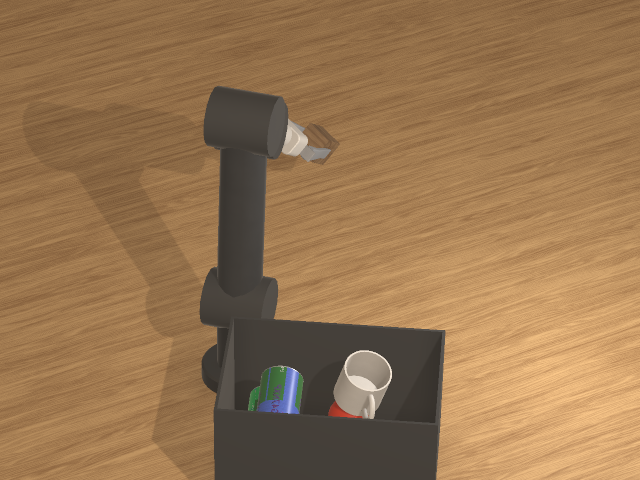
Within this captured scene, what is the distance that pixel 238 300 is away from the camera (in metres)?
4.577

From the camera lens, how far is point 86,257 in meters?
5.023

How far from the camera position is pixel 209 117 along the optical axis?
4401 millimetres

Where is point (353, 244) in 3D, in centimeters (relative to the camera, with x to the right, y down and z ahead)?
(6.7, 0.9, 507.1)

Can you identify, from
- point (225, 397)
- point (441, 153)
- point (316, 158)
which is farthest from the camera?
point (441, 153)

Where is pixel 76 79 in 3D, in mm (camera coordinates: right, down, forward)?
(-530, -349, 5547)

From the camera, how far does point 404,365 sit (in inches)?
178.87

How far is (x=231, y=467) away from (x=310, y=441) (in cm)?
15.3

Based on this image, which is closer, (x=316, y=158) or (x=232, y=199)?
(x=232, y=199)

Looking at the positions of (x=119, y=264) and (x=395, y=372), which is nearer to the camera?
(x=395, y=372)

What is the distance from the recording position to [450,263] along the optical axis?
502.4cm

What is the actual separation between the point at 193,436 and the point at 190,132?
98.5 centimetres

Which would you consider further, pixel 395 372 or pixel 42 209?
pixel 42 209

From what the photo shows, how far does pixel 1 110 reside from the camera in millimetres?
5444

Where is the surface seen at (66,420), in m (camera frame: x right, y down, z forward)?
(-0.459, 0.327, 4.622)

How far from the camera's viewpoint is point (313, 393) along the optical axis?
4.600m

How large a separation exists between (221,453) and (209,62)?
1.459m

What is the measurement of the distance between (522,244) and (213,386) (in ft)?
2.508

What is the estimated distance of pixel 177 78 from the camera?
18.228 ft

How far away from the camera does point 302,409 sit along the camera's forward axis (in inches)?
182.04

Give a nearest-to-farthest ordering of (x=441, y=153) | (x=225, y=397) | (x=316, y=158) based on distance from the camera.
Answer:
(x=225, y=397), (x=316, y=158), (x=441, y=153)

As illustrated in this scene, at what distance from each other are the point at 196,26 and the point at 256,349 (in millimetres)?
1370

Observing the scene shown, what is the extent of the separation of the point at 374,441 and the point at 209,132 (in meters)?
0.605
